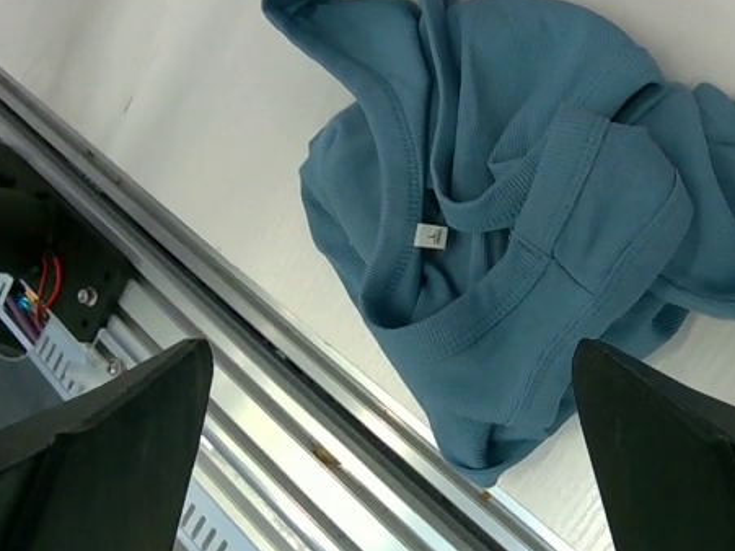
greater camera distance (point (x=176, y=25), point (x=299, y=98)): point (x=176, y=25)
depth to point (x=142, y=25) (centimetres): 47.2
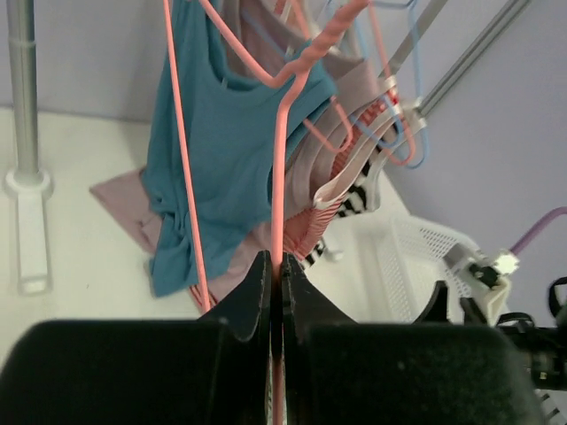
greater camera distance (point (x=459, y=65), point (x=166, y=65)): point (x=459, y=65)
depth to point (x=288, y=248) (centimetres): 64.2
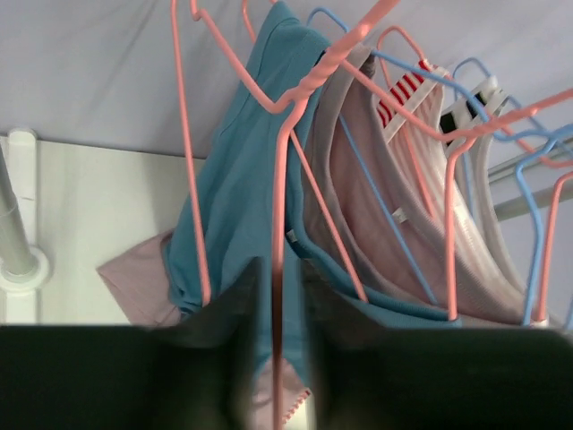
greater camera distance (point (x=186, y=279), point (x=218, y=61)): point (x=186, y=279)
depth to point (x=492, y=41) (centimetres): 41.3
